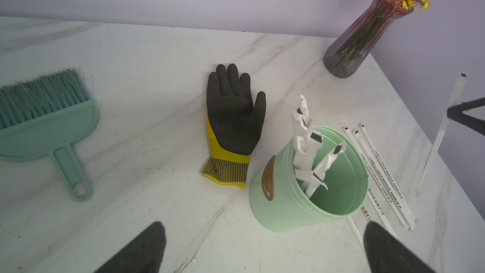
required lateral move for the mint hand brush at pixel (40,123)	Left.
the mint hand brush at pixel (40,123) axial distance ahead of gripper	7.1 inches.
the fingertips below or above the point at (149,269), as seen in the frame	Above.
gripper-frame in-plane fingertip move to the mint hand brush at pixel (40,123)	Left by 12.2 inches; down by 1.5 inches.
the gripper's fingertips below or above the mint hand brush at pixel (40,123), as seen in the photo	Below.
